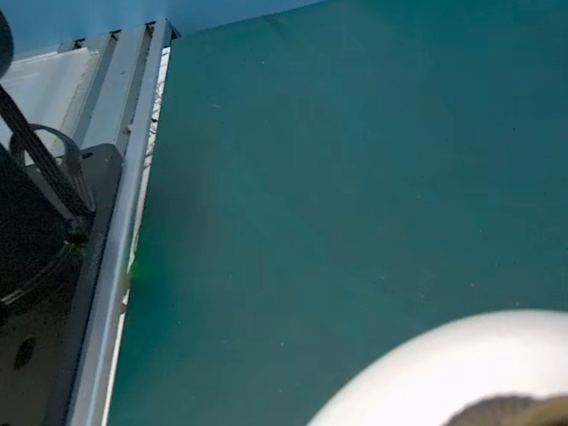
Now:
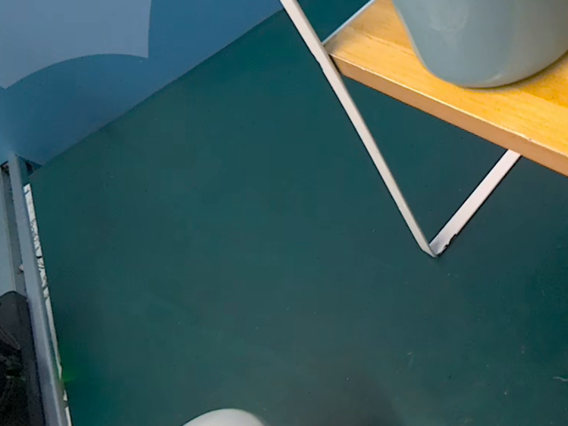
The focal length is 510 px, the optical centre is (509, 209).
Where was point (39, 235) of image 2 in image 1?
[162, 98]
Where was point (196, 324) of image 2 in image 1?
[329, 261]
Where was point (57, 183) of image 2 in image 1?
[199, 54]
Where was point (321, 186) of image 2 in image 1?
[532, 140]
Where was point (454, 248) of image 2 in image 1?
out of view
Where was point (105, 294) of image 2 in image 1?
[217, 184]
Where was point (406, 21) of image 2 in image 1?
out of view
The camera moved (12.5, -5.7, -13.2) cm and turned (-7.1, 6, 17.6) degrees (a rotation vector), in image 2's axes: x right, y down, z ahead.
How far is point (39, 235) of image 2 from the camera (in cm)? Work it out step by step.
Match in image 1: (162, 98)
Lens distortion: small, but non-square pixels can throw off triangulation
Estimated depth ≈ 48.1 cm
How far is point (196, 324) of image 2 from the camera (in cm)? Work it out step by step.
Match in image 1: (329, 261)
Lens distortion: small, but non-square pixels can throw off triangulation
Estimated depth ≈ 38.0 cm
